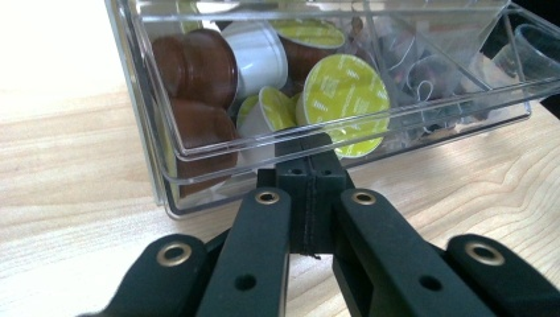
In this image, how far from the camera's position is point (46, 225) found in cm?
16.9

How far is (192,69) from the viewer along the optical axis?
5.64 inches

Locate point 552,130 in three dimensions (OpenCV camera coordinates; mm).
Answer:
(338, -36, 353)

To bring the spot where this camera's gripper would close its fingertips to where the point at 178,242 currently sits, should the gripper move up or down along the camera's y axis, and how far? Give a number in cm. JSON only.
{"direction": "down", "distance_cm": 2.3}

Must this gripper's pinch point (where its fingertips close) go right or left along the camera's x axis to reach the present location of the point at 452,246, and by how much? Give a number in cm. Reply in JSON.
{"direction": "right", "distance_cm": 3.2}

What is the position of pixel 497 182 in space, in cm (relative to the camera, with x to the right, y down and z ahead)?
(21.2, 2.4, 27.7)

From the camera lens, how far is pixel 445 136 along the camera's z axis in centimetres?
17.6

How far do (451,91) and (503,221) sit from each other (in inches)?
5.06

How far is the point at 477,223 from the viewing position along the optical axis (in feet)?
0.80

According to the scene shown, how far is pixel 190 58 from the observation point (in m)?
0.14

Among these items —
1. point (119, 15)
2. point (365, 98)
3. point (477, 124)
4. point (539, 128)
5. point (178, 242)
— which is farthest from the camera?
point (539, 128)

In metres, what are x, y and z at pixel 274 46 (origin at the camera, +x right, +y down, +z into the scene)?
(-0.003, -0.063, 0.162)

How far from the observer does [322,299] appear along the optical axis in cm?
18.1

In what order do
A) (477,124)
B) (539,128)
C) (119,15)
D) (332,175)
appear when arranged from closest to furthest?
1. (332,175)
2. (119,15)
3. (477,124)
4. (539,128)

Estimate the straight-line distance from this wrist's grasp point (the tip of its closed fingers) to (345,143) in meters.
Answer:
0.03

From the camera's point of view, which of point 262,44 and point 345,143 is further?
point 262,44

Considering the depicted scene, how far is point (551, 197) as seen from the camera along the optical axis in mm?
284

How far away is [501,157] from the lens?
0.985ft

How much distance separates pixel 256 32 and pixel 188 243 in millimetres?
133

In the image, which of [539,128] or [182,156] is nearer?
[182,156]

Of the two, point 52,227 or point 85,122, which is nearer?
point 52,227

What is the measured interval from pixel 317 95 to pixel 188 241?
0.10 m

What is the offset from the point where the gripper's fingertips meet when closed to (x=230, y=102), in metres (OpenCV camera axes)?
(-0.032, -0.027, 0.051)

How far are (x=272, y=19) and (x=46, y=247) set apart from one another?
18.4 centimetres

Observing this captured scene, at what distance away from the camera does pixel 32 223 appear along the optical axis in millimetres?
167

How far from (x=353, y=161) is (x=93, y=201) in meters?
0.16
